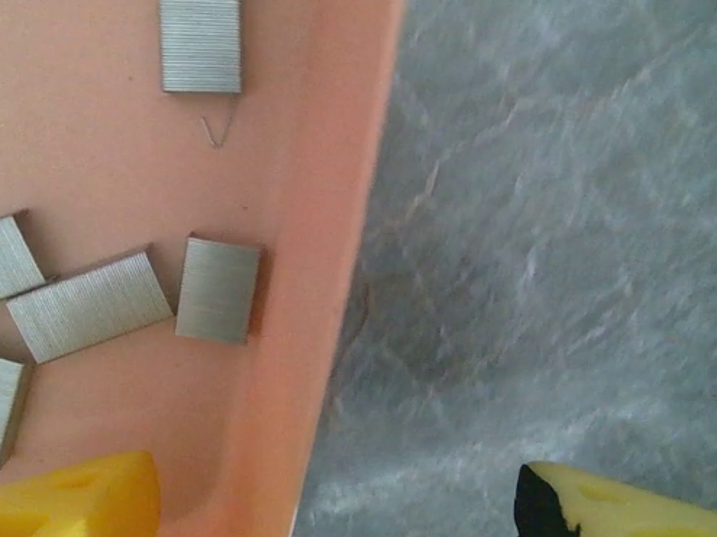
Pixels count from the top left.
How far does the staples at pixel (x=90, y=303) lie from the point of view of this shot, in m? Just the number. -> 0.097
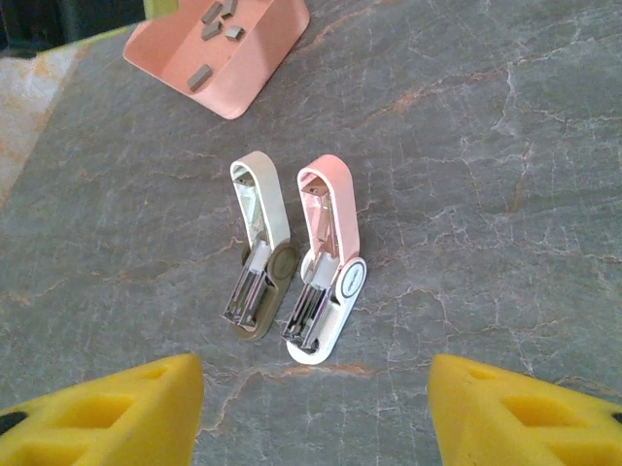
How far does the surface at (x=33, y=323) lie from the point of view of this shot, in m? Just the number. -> 0.373
